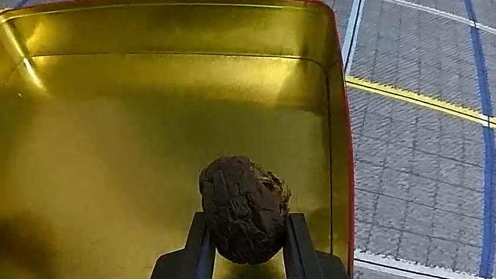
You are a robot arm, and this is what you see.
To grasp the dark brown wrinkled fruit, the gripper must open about 2.6 centimetres.
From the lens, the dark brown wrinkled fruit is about 10.9 centimetres away.
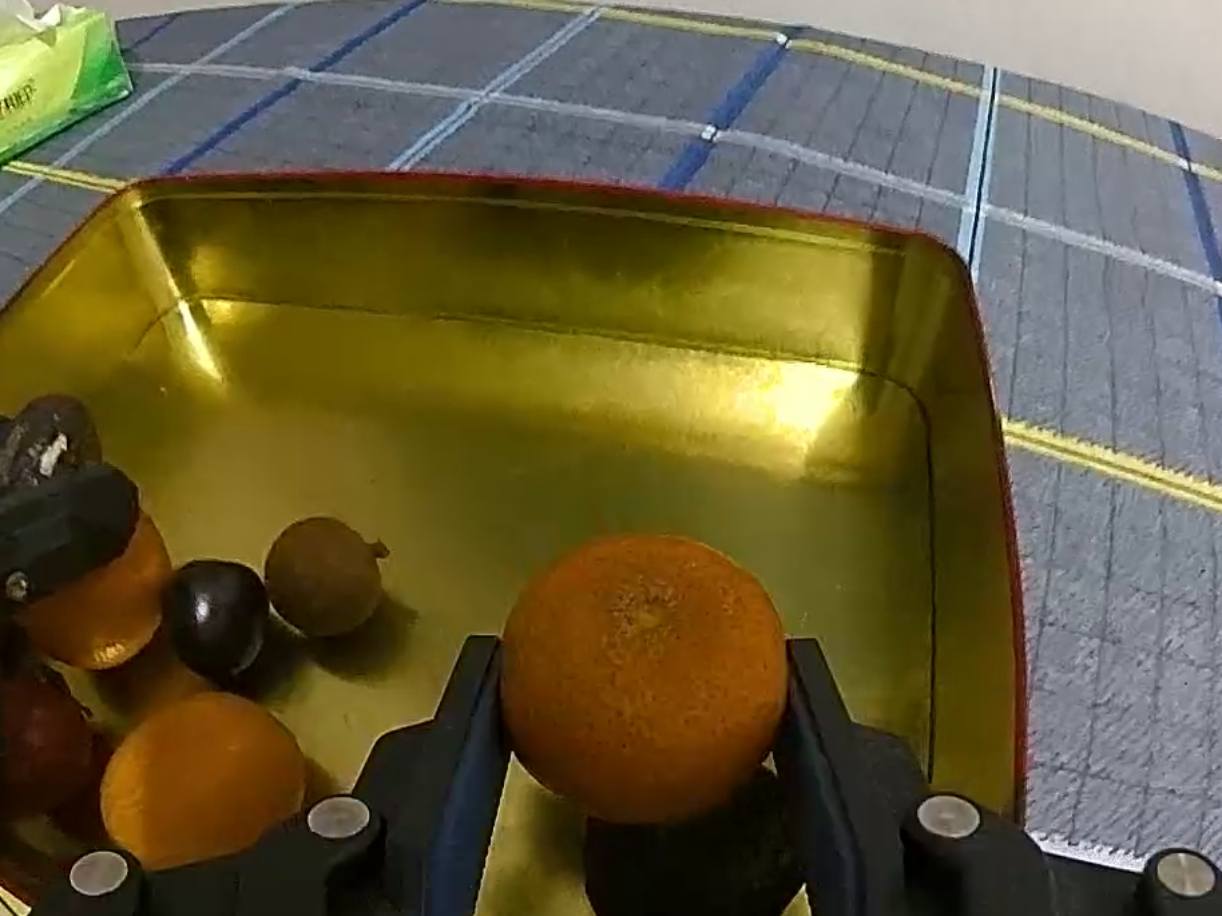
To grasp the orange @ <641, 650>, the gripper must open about 3.7 centimetres.
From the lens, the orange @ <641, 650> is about 9.8 centimetres away.
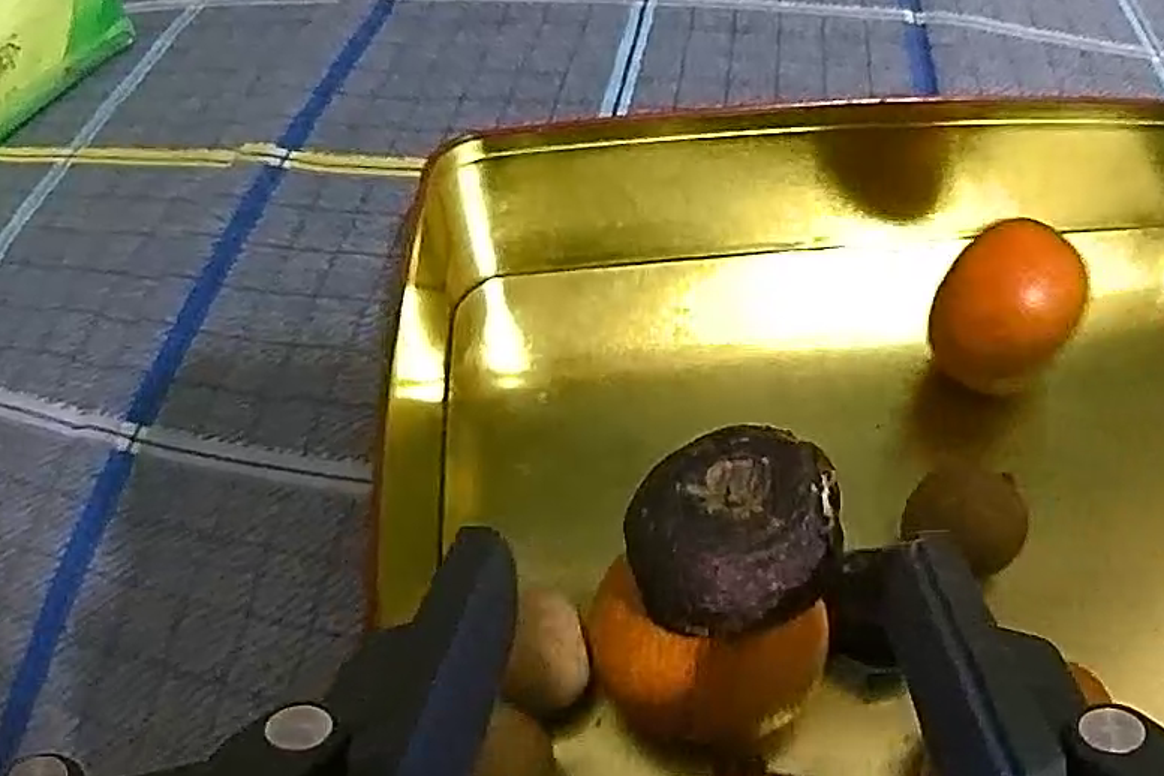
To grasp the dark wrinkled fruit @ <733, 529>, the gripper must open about 3.3 centimetres.
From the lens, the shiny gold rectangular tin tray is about 23.8 centimetres away.
